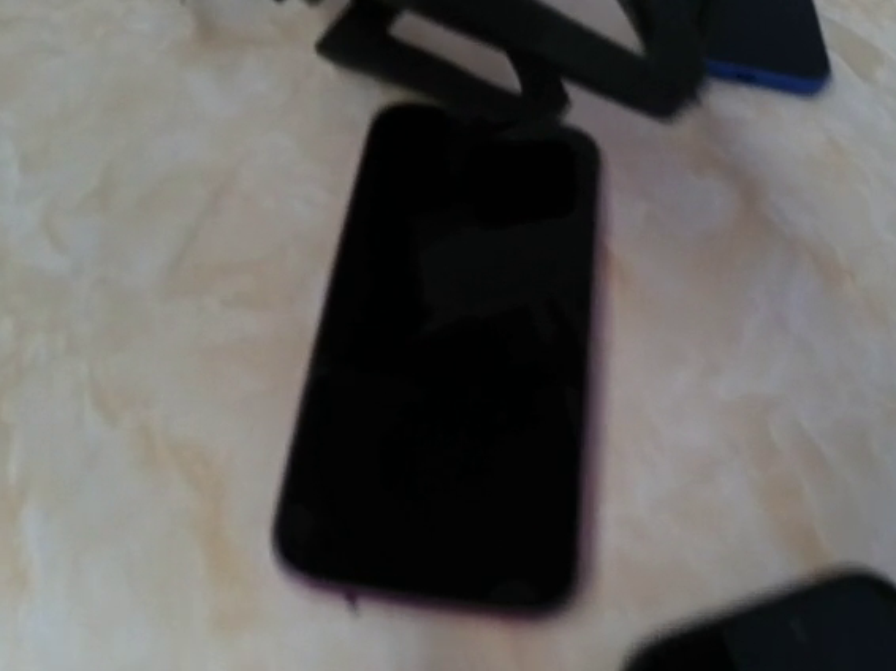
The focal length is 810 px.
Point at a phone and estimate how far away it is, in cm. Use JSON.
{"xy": [434, 485], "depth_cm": 18.9}
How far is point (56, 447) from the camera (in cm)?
18.4
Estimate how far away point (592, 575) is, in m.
0.187
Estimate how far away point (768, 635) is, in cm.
17.3
